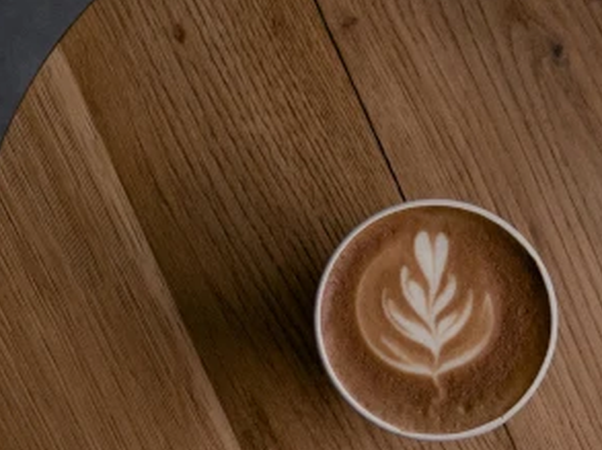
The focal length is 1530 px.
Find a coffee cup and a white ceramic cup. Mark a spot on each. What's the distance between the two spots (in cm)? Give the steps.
Coffee cup: at (436, 319), depth ~ 63.4 cm
White ceramic cup: at (479, 426), depth ~ 63.1 cm
Offset in the image plane ~ 4.8 cm
Depth offset = 63.4 - 63.1 = 0.3 cm
Distance = sqrt(offset in the image plane**2 + depth offset**2) = sqrt(4.8**2 + 0.3**2) = 4.8 cm
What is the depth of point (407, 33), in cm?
66.7
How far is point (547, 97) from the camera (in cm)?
67.2
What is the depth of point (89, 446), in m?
0.651
